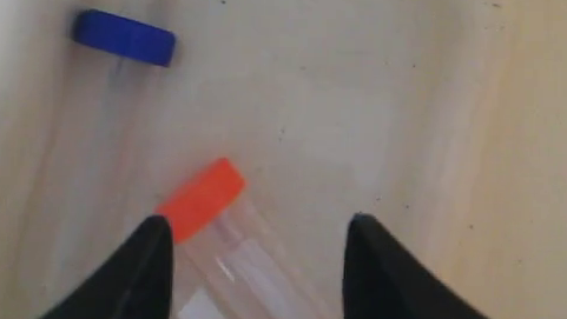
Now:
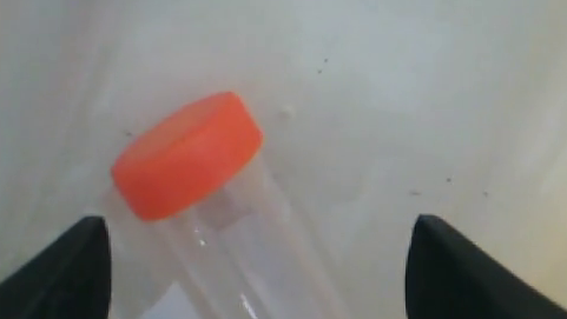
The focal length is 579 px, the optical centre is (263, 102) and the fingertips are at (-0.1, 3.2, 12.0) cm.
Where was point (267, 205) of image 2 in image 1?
[252, 226]
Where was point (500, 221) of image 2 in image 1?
[416, 221]
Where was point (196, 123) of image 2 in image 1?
[200, 174]
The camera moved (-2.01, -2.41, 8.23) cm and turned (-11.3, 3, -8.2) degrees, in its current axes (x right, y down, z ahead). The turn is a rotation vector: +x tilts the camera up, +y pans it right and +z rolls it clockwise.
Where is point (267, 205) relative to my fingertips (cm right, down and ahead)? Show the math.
Same point in image 1: (252, 226)
Lens distortion: small
Without the rotation = (252, 226) rotated by (11.3, -3, 8.2) degrees = (213, 106)
Disparity in y = 106 - 205 = -99 px
Pixels from centre = 106 - 102 = 4 px
Depth = (focal length · move down - pixels from centre · move ahead) / disparity = (579 · (-2.41) - 4 · 8.23) / (-99) = (-1395.39 - 32.92) / (-99) = -1428.31 / (-99) = 14.4 cm
Right of the camera = (x - centre x) · depth / focal length = (267 - 263) · 14.4 / 579 = 0.1 cm
Down from the camera = (y - centre y) · depth / focal length = (205 - 102) · 14.4 / 579 = 2.6 cm
Offset = (right, down, depth) - fingertips = (0.1, 2.6, 14.4) - (-0.1, 3.2, 12.0) = (0.2, -0.6, 2.4) cm
Between the fingers? no
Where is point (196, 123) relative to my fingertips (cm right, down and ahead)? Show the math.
Same point in image 1: (200, 174)
Lens distortion: small
Without the rotation = (200, 174) rotated by (11.3, -3, 8.2) degrees = (168, 48)
Disparity in y = 48 - 123 = -75 px
Pixels from centre = 48 - 102 = -54 px
Depth = (focal length · move down - pixels from centre · move ahead) / disparity = (579 · (-2.41) - (-54) · 8.23) / (-75) = (-1395.39 - (-444.42)) / (-75) = -950.97 / (-75) = 12.7 cm
Right of the camera = (x - centre x) · depth / focal length = (196 - 263) · 12.7 / 579 = -1.5 cm
Down from the camera = (y - centre y) · depth / focal length = (123 - 102) · 12.7 / 579 = 0.5 cm
Offset = (right, down, depth) - fingertips = (-1.5, 0.5, 12.7) - (-0.1, 3.2, 12.0) = (-1.4, -2.7, 0.7) cm
Between the fingers? no
